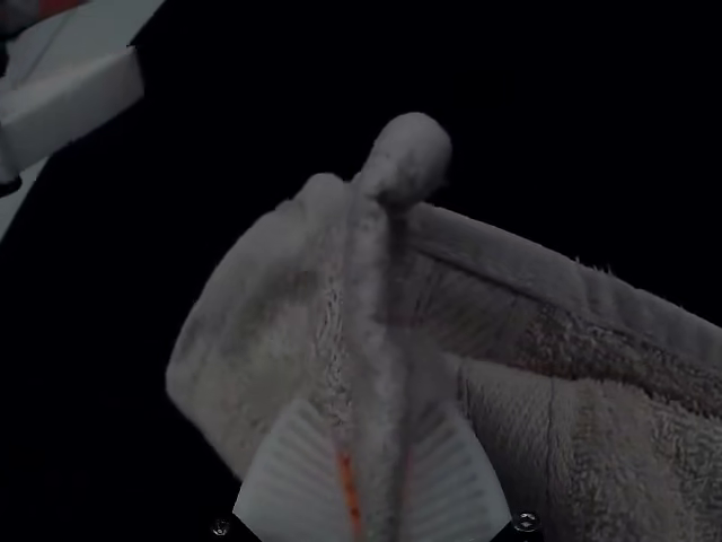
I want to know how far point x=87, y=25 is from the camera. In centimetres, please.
47.0 cm
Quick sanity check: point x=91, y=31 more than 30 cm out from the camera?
Yes
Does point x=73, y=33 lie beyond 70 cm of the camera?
No
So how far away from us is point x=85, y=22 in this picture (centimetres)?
47.7 cm
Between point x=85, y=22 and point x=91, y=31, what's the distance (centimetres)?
4.0 cm
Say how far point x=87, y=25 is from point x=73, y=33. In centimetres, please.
2.7 cm
